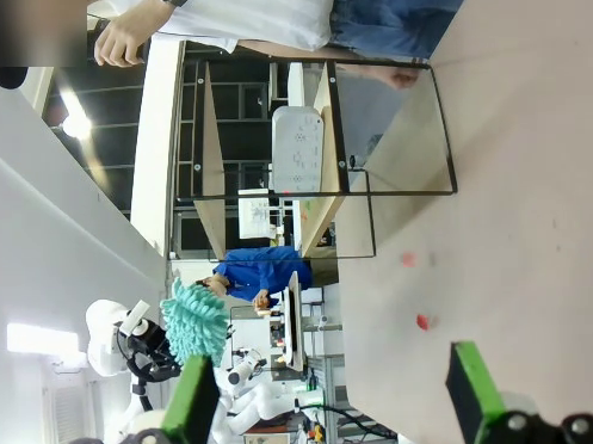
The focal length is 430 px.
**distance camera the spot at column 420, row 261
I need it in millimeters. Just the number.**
670

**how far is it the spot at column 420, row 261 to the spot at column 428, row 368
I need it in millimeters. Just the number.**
171

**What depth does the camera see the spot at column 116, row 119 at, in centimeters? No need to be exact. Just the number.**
554

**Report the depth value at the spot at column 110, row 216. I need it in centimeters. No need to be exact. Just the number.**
385

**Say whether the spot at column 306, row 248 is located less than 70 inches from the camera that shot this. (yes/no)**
Yes

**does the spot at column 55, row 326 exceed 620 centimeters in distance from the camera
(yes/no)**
No

